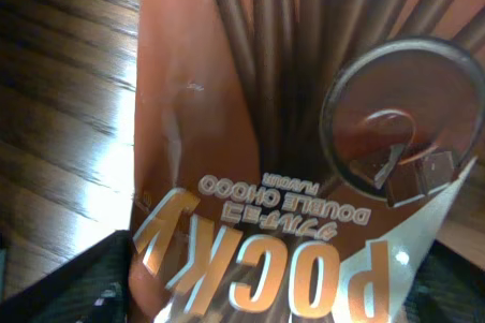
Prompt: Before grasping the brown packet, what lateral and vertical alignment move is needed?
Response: right by 1.4 centimeters / up by 5.6 centimeters

